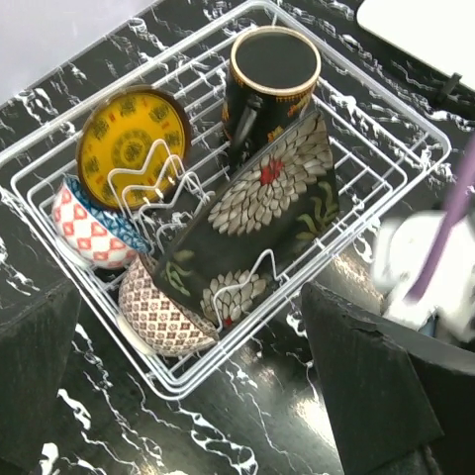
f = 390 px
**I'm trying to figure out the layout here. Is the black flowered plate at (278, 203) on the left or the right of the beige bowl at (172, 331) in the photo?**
right

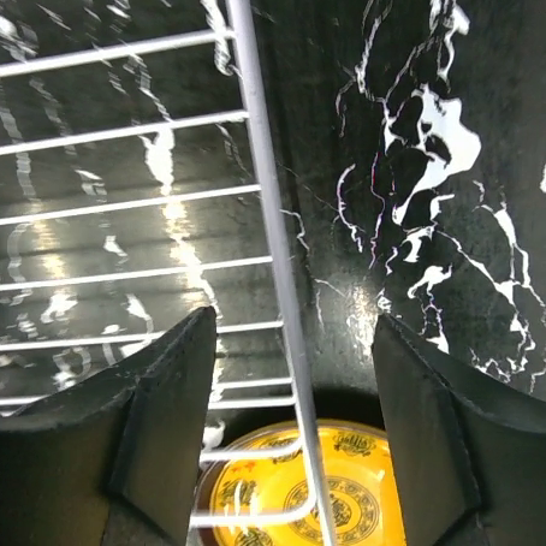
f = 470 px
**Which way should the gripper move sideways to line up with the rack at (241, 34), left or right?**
left

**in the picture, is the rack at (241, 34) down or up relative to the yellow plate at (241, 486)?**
up

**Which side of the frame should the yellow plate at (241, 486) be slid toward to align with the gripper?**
right

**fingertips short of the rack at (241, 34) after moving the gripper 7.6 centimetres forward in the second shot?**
yes

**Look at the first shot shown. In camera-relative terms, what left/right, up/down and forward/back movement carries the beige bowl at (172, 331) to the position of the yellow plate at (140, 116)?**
left by 4.3 centimetres, up by 21.8 centimetres, forward by 10.5 centimetres

